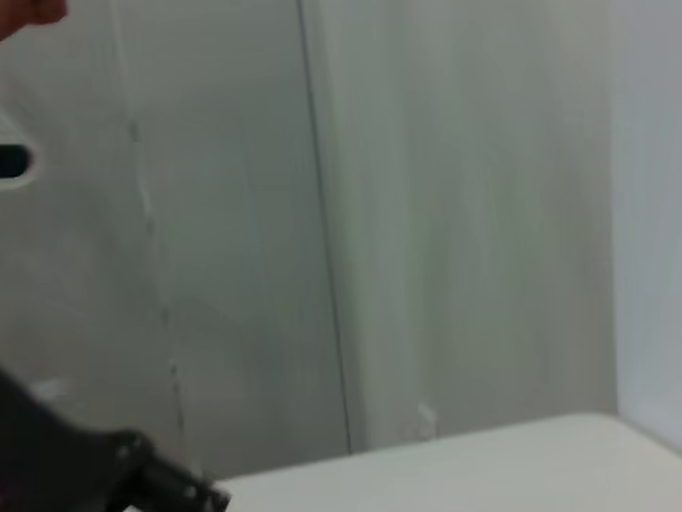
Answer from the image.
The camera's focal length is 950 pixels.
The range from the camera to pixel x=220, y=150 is 1.811 metres.
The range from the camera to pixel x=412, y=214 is 1.369 metres.
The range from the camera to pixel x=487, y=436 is 0.822 metres.
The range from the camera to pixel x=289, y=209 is 1.845 metres.
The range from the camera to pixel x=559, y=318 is 1.007 metres.
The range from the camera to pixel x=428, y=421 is 1.458 metres.
